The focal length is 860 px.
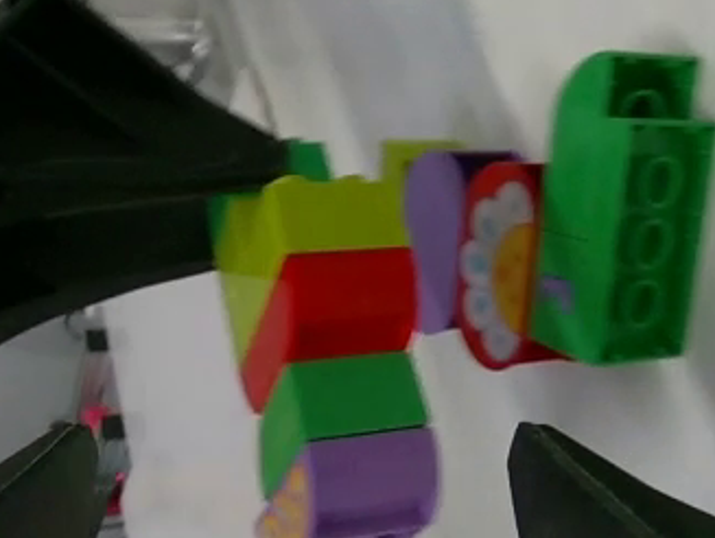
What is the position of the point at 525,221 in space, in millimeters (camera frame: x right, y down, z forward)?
(47, -13, 246)

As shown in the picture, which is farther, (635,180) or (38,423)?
(38,423)

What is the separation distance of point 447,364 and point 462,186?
9.3 centimetres

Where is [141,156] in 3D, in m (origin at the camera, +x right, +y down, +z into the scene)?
(-0.057, -0.029, 0.226)

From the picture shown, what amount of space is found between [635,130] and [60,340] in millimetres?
1600

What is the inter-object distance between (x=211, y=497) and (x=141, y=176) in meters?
0.46

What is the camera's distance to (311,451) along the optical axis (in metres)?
0.19

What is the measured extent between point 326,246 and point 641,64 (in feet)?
0.31

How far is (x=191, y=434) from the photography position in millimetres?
674

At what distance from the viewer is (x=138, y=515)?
0.86m

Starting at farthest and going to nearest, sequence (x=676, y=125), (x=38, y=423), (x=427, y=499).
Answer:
(x=38, y=423), (x=676, y=125), (x=427, y=499)

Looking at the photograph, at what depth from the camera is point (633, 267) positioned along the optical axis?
225 millimetres

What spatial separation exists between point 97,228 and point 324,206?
3.45 inches

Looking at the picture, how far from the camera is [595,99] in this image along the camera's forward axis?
0.22 meters

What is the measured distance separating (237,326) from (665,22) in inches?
5.61

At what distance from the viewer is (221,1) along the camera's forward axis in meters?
0.56

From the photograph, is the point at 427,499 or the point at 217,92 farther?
the point at 217,92

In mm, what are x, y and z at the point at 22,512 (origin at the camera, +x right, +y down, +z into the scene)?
(-44, 32, 110)

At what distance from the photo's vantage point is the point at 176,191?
0.23 m

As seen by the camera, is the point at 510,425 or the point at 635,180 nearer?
the point at 635,180

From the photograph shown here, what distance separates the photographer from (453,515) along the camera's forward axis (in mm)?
344

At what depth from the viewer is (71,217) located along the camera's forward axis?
256 mm

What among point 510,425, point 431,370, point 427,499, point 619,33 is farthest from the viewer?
point 431,370
